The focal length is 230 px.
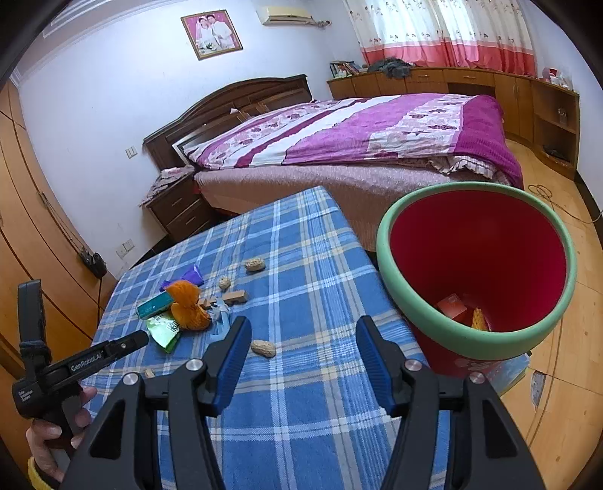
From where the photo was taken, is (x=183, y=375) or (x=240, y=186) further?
(x=240, y=186)

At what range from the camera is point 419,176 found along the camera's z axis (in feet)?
1.793

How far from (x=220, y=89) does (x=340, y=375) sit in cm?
247.5

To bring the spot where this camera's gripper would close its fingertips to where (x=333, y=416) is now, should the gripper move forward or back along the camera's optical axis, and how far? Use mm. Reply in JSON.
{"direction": "forward", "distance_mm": 21}

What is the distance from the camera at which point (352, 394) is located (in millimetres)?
159

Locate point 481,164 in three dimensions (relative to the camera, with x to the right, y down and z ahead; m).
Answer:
(0.438, -0.240, 0.403)

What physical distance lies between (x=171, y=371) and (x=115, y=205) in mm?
1944

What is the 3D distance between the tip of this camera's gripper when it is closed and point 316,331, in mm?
92

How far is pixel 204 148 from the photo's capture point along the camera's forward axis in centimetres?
162.7

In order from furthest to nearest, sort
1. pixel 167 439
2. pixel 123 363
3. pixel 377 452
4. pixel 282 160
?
1. pixel 282 160
2. pixel 123 363
3. pixel 167 439
4. pixel 377 452

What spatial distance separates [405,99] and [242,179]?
1374 mm

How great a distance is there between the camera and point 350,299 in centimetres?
22.9

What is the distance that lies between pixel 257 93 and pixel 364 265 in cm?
255.8

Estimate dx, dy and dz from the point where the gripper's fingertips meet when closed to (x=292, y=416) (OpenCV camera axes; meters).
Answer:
(-0.009, 0.090, 0.030)

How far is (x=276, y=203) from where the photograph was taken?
455mm

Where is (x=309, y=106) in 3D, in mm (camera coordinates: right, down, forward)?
(78, -1643, 2041)

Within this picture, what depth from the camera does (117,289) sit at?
446 millimetres

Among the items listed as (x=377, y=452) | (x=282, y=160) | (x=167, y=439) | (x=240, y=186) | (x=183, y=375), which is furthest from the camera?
(x=240, y=186)

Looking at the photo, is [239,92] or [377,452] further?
[239,92]

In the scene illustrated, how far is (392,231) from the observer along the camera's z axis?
24.7 cm

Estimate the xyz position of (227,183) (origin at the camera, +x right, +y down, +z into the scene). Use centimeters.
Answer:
(-44.1, -46.1, 126.2)

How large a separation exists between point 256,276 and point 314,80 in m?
3.326

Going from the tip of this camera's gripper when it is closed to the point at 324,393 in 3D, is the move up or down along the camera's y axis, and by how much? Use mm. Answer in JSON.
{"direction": "down", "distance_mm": 71}

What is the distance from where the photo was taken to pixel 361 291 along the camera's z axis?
23.1cm

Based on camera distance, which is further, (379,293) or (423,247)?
(423,247)

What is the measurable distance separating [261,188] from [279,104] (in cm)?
178.8

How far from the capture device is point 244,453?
14.0 cm
